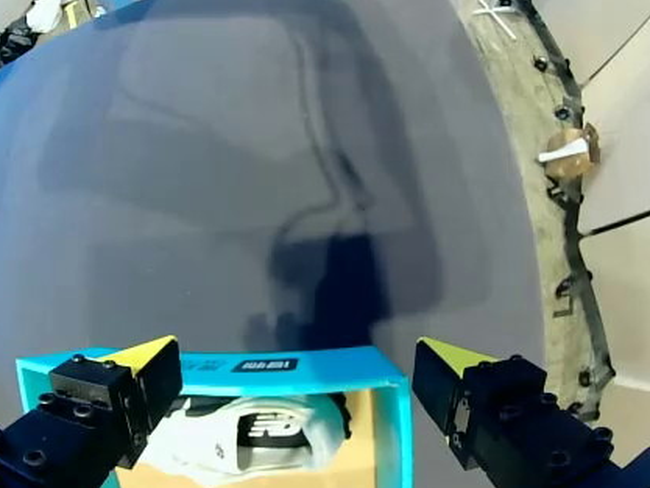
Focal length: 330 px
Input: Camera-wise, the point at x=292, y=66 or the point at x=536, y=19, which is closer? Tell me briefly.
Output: Looks like the point at x=292, y=66.
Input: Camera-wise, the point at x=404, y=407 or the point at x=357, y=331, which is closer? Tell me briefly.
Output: Looks like the point at x=404, y=407.
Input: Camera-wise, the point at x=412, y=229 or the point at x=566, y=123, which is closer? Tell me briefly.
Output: Looks like the point at x=412, y=229.
